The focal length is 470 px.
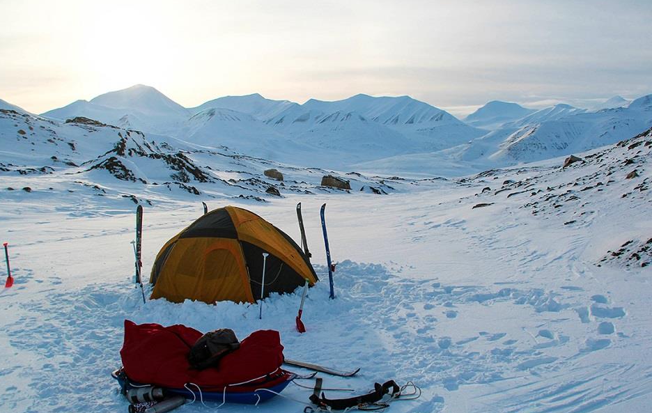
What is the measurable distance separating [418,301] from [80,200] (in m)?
23.3

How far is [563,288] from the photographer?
8.14 m

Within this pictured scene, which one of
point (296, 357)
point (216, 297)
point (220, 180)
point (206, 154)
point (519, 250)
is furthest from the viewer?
point (206, 154)

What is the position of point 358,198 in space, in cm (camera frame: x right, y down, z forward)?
(301, -77, 4336)

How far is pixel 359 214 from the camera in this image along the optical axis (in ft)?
84.1

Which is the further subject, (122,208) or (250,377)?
(122,208)

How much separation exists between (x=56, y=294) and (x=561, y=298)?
9.17 metres

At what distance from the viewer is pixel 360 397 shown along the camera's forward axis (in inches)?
200

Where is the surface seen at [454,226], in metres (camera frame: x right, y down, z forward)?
(4.52, 0.69, 16.38)

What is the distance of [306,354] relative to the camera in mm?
6581

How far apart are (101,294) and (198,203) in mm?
23684

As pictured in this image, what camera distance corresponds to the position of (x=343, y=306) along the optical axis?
8376 millimetres

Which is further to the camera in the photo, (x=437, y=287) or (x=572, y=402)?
(x=437, y=287)

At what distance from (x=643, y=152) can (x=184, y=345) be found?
22.4 meters

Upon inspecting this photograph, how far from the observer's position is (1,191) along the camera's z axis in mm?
24621

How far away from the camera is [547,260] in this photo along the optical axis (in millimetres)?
10077

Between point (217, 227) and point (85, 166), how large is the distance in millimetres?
38143

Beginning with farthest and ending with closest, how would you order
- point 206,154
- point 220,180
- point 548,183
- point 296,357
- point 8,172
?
1. point 206,154
2. point 220,180
3. point 8,172
4. point 548,183
5. point 296,357

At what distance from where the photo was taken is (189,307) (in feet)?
25.9

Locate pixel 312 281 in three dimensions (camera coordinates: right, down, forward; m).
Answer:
(-0.26, 1.44, 9.00)

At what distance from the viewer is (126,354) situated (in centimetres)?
541

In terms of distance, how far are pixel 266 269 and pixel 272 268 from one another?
12cm

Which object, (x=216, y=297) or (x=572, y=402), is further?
(x=216, y=297)
